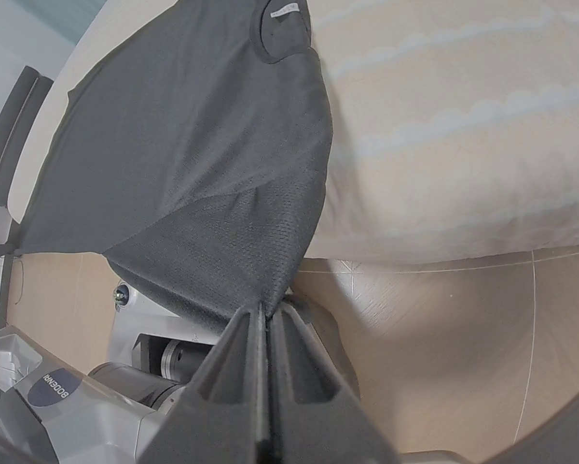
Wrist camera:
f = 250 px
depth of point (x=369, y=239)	19.5 cm
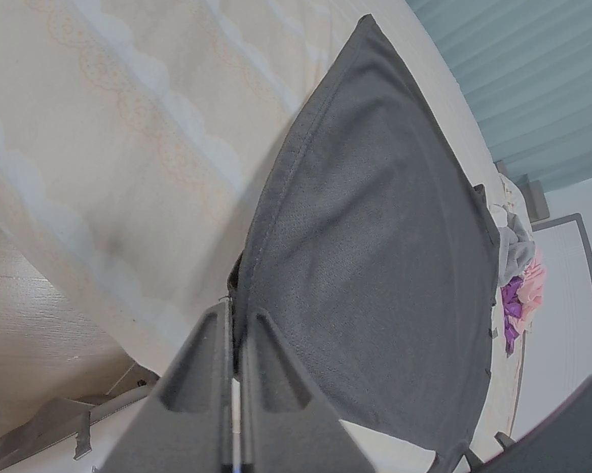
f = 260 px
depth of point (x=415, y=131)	29.6 cm
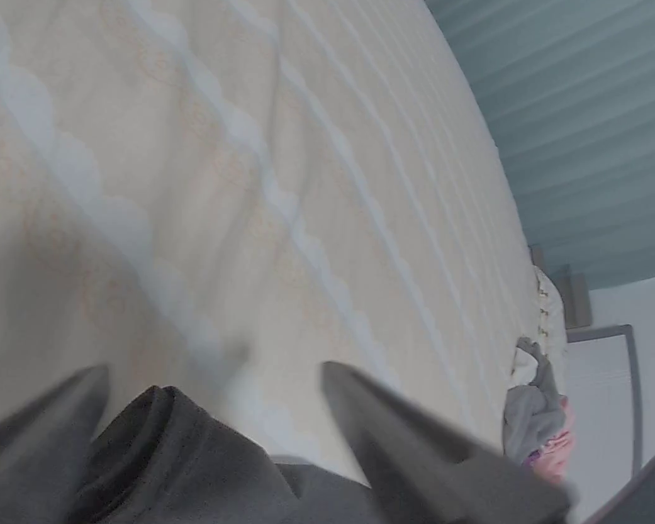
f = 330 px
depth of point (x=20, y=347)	6.4 cm
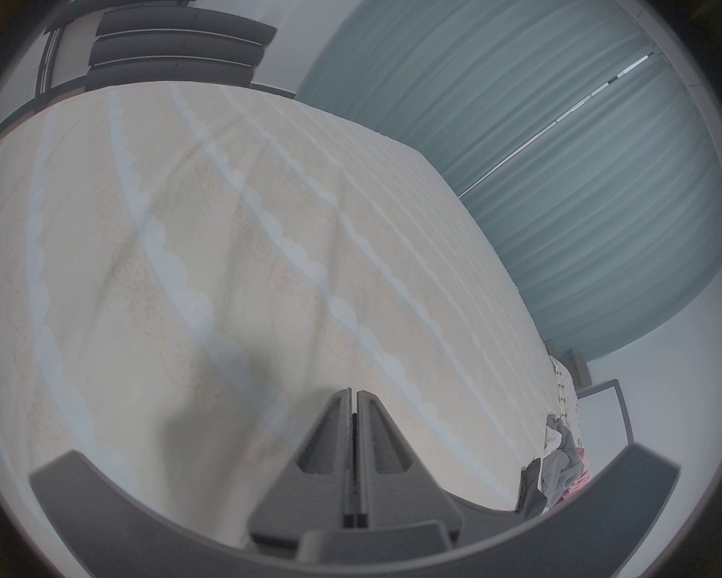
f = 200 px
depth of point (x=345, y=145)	30.8 cm
